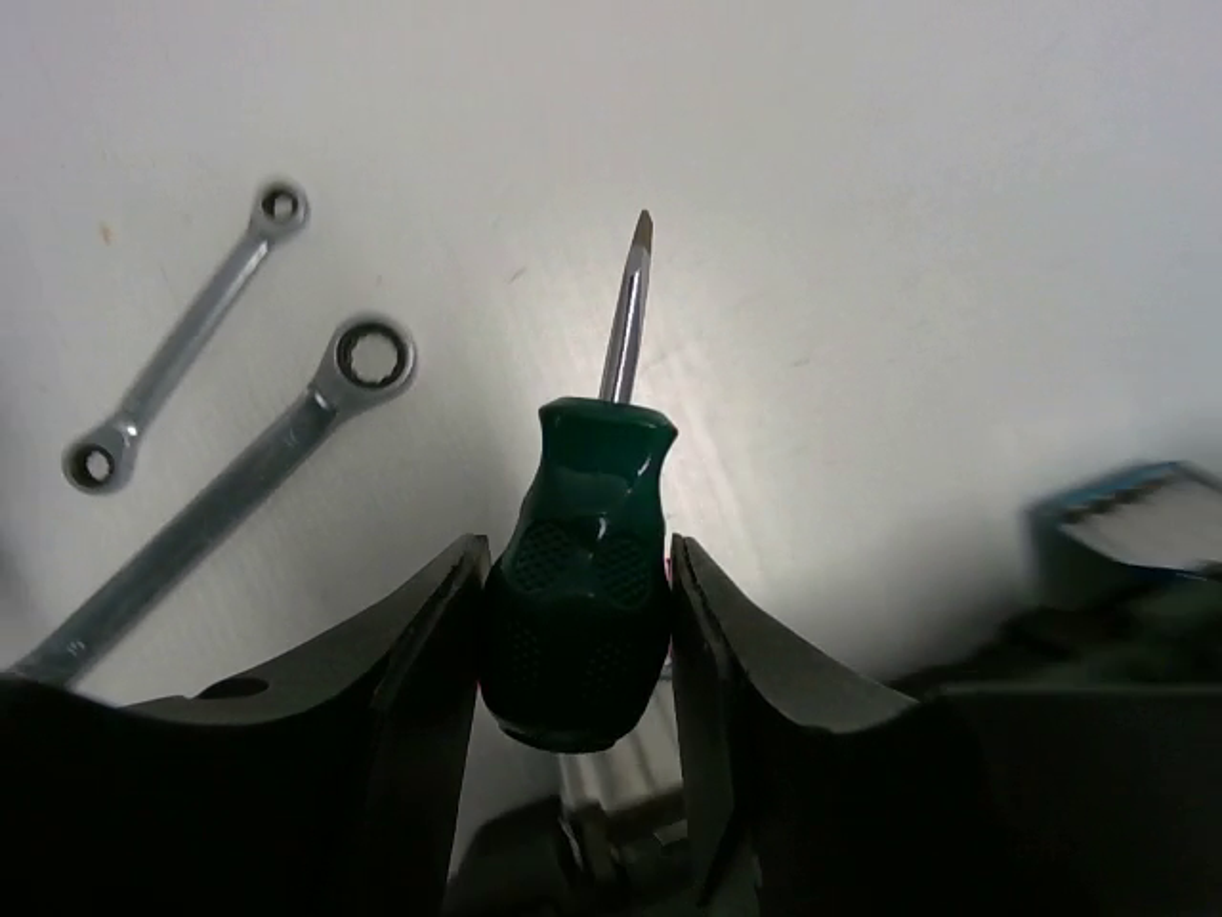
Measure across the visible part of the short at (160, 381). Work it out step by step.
Real size ≈ 13.8 cm
Opposite edges: (79, 490), (302, 194)
Apparent size = √((302 - 79)² + (490 - 194)²) = 371 px
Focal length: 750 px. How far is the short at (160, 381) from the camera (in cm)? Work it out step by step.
Distance = focal length × real size / apparent size = 750 × 13.8 / 371 = 27.9 cm
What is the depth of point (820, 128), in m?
0.30
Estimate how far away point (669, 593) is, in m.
0.13
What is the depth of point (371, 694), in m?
0.07
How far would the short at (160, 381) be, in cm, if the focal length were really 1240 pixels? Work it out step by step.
Distance = focal length × real size / apparent size = 1240 × 13.8 / 371 = 46.1 cm
